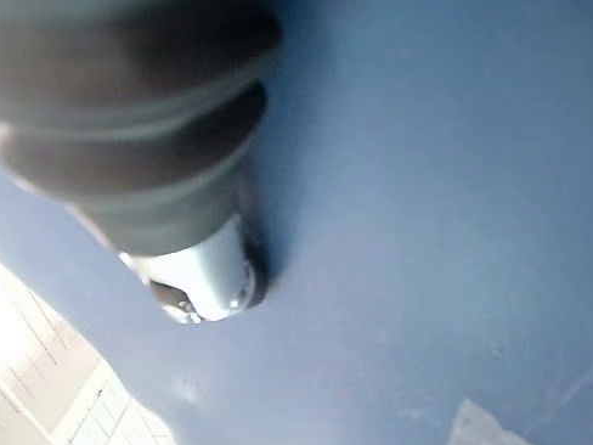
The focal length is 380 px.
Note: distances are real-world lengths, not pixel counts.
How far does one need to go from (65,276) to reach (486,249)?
0.150 metres

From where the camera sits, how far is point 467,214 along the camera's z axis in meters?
0.083

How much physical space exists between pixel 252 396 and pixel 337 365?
40 mm

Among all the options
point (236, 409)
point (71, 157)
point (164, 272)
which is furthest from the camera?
point (236, 409)

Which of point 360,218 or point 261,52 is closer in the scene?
point 261,52

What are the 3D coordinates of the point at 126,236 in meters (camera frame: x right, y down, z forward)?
(-0.034, 0.003, 0.077)

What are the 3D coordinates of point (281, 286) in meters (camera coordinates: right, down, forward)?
(-0.004, 0.017, 0.104)

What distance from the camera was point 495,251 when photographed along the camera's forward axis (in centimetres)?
8.4

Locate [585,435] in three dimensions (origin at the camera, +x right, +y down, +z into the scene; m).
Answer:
(0.074, 0.055, 0.098)

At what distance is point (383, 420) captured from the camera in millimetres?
127

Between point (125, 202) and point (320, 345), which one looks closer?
point (125, 202)

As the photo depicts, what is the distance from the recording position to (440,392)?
0.111m

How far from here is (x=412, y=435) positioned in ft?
0.407

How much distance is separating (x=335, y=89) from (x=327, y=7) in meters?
0.014

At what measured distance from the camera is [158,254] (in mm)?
81

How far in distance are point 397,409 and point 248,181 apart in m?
0.085

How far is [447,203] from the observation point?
0.273 feet

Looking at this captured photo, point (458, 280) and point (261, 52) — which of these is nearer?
point (261, 52)

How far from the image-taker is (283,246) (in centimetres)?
10.0

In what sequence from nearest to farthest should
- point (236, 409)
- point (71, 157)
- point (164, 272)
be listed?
point (71, 157) < point (164, 272) < point (236, 409)

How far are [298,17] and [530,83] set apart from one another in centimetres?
4.2

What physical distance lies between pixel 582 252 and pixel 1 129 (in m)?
0.109

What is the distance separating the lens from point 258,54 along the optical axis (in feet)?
0.204
